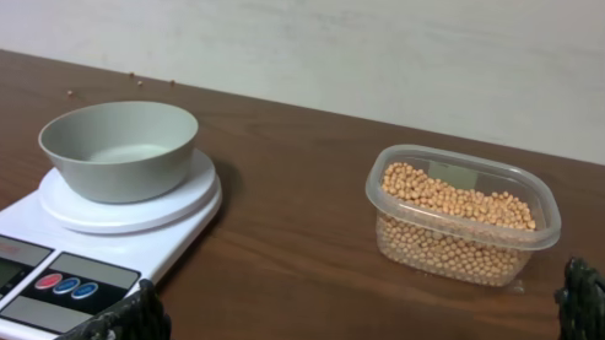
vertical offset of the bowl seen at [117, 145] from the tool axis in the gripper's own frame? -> 6.3 cm down.
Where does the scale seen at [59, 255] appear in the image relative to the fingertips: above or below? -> Above.
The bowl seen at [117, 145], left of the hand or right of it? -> Left.
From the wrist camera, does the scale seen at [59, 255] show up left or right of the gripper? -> Left.
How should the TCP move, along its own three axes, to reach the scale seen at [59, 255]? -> 21.7 cm to the left, then 10.6 cm down, then 16.6 cm forward.
